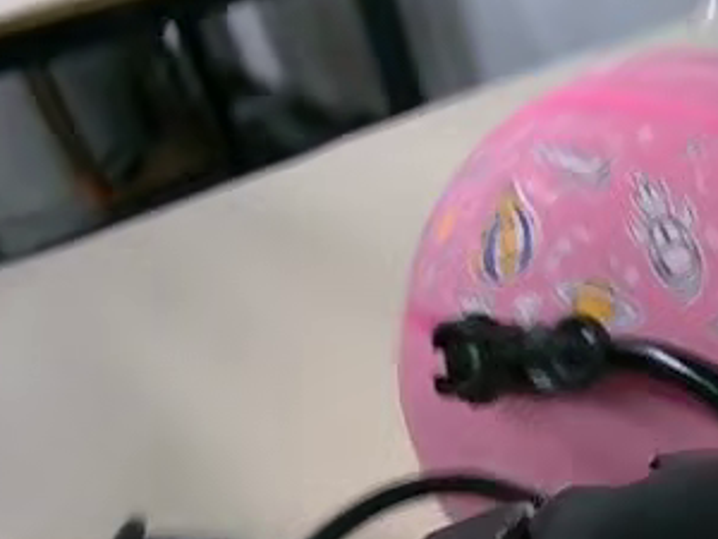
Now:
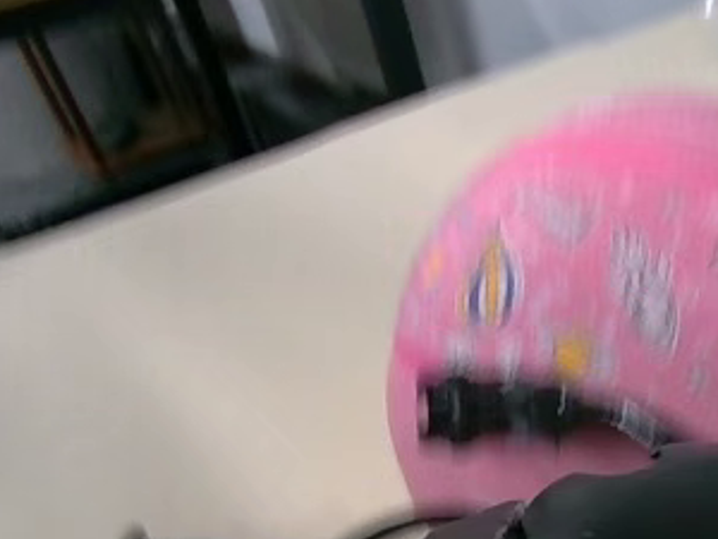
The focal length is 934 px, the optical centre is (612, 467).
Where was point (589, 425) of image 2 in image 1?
[618, 370]
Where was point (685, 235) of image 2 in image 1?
[708, 182]
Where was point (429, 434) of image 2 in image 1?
[448, 386]
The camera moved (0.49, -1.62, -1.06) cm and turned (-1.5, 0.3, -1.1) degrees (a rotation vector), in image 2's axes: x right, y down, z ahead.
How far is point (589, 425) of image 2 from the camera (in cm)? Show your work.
Match in image 1: (618, 370)
Lens distortion: small
Without the rotation = (618, 370) rotated by (1.5, -0.3, 1.1) degrees = (615, 345)
Parallax in y = 345 - 425 = -80 px
Pixels from centre = 345 - 467 = -122 px
Depth = (focal length * move down - pixels from centre * move ahead) / parallax = (934 * (-1.62) - (-122) * (-1.06)) / (-80) = (-1513.08 - 129.32) / (-80) = -1642.4 / (-80) = 20.5 cm
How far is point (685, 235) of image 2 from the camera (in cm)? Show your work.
Match in image 1: (708, 182)
Lens distortion: small
Without the rotation = (708, 182) rotated by (1.5, -0.3, 1.1) degrees = (710, 157)
Parallax in y = 157 - 235 = -78 px
Pixels from centre = 157 - 467 = -310 px
Depth = (focal length * move down - pixels from centre * move ahead) / parallax = (934 * (-1.62) - (-310) * (-1.06)) / (-78) = (-1513.08 - 328.6) / (-78) = -1841.68 / (-78) = 23.6 cm
